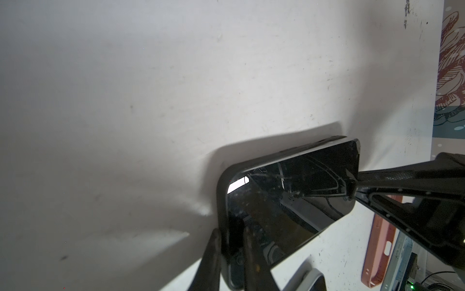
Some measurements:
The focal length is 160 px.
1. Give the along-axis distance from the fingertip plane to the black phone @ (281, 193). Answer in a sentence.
The approach-axis offset between the TCP and the black phone @ (281, 193) is 0.017 m.
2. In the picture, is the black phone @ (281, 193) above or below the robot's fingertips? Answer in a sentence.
In the picture, the black phone @ (281, 193) is above the robot's fingertips.
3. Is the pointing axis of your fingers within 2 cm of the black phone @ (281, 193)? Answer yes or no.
No
